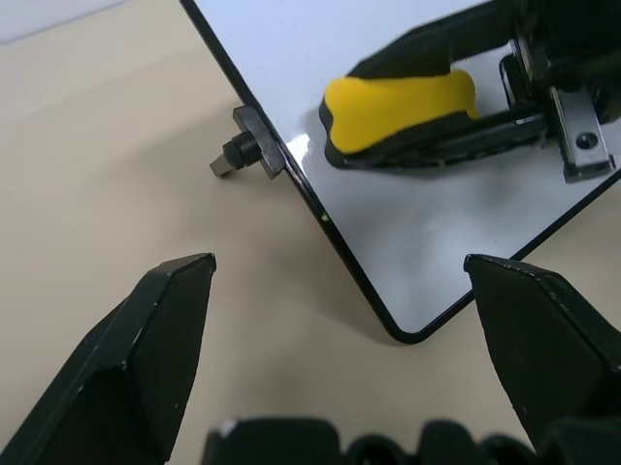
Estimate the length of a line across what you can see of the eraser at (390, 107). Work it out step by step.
True size ≈ 6.1 cm
Opposite edges: (331, 118), (475, 93)
Apparent size = √((475 − 331)² + (118 − 93)²) = 146 px
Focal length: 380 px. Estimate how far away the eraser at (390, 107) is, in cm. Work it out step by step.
Distance from the camera = focal length × true size / apparent size = 380 × 6.1 / 146 = 15.9 cm
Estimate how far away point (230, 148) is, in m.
0.145
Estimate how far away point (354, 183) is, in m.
0.154
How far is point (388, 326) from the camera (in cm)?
15.5
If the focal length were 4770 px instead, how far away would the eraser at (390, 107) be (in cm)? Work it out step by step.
Distance from the camera = focal length × true size / apparent size = 4770 × 6.1 / 146 = 199.3 cm
